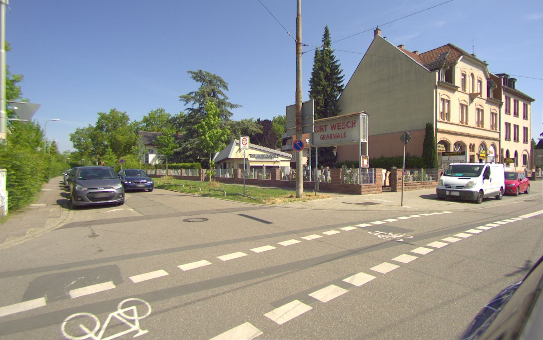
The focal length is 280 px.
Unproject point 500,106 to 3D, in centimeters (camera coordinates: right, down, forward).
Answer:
(2863, -715, 3457)

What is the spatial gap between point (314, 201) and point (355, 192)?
3.86 metres

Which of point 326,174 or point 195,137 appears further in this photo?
point 195,137

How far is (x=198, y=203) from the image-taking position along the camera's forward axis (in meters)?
11.5

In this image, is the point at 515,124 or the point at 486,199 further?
the point at 515,124

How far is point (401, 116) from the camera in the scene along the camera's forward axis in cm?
2860

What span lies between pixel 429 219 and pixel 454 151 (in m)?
20.5

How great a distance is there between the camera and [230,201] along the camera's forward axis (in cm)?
1222

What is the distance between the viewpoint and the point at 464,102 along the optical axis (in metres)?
29.5

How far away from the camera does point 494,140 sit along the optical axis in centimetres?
3358

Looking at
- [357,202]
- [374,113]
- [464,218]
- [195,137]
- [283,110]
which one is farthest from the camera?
[374,113]

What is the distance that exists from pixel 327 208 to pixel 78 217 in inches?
314

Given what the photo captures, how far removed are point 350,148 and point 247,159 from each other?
42.6 ft

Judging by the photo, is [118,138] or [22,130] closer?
[22,130]

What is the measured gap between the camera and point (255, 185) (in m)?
21.9

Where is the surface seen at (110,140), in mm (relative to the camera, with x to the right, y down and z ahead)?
(-42636, -6887, 75891)

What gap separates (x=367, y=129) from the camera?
32.1m

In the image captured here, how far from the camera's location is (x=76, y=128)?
76.5 m

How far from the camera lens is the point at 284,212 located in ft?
30.4

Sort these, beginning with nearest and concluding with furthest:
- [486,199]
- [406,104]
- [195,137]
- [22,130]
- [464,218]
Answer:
[464,218] → [486,199] → [195,137] → [406,104] → [22,130]

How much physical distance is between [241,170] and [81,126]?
7272 cm

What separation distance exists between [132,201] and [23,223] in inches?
170

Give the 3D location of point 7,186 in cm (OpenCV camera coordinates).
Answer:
(-960, 71, 1034)
